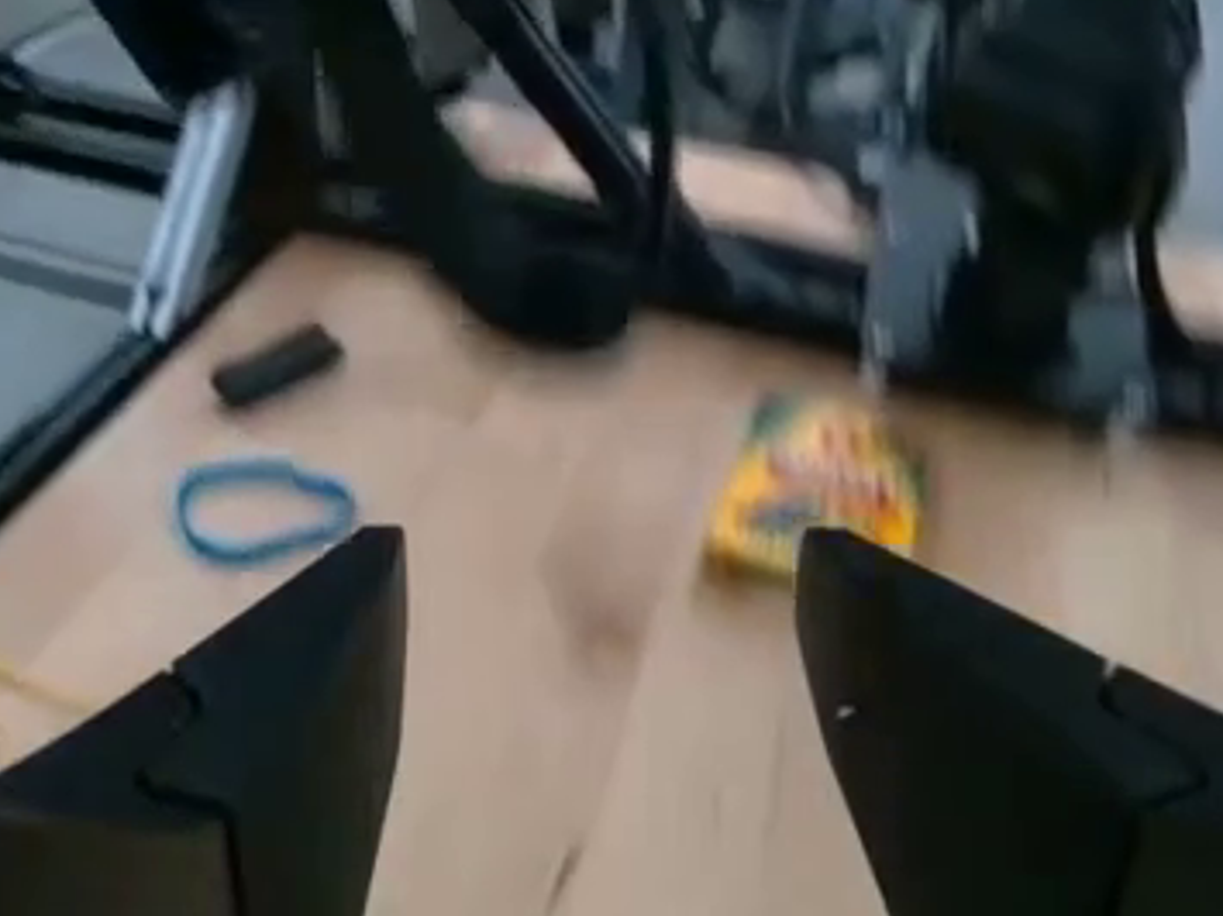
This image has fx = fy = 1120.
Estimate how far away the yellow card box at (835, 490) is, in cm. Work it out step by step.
Actual size ≈ 7.5 cm
Edges: (730, 480), (922, 499)
Size in pixels = √((922 - 730)² + (499 - 480)²) = 193 px
Distance from the camera = focal length · actual size / size in pixels = 1120 · 7.5 / 193 = 43.5 cm
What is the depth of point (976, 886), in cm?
7.5
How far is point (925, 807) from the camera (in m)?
0.082
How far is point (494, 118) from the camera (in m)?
0.692
